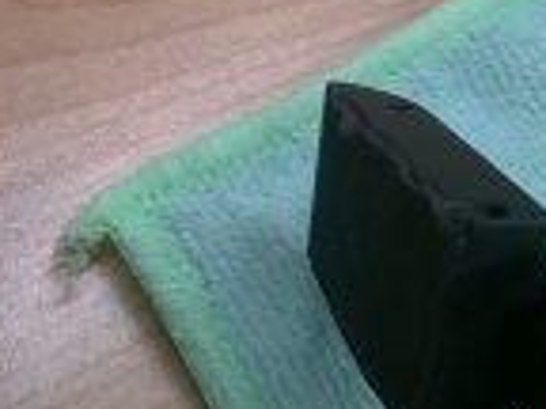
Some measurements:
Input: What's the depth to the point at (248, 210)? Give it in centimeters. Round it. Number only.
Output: 11
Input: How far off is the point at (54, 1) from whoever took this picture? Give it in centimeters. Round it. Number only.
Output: 13
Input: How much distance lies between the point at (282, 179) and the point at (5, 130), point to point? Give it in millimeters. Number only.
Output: 41
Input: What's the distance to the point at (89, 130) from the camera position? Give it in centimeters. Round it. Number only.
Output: 12
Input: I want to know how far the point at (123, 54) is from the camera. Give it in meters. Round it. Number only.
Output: 0.13
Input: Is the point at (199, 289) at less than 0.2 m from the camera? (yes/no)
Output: Yes
